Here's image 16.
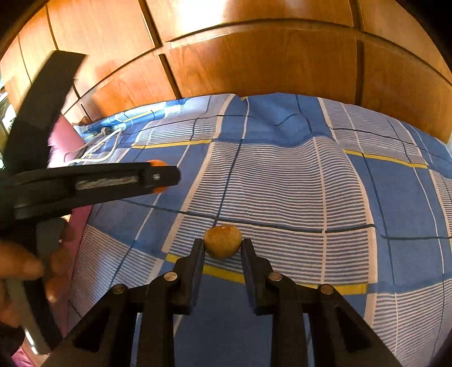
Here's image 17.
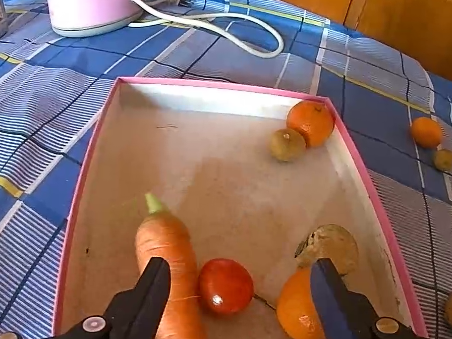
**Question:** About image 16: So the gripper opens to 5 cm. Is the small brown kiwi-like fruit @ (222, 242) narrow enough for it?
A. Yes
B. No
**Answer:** A

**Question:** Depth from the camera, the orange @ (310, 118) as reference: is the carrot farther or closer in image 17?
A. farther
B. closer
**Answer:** B

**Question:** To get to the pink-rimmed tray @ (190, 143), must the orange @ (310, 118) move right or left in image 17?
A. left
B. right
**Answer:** A

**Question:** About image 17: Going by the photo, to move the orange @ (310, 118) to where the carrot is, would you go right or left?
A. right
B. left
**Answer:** B

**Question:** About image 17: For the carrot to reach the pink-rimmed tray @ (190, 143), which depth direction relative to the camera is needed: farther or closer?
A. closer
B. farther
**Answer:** B

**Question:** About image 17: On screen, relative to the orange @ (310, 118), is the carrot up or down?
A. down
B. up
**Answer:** A

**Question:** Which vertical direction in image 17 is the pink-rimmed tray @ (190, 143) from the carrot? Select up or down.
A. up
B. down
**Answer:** A

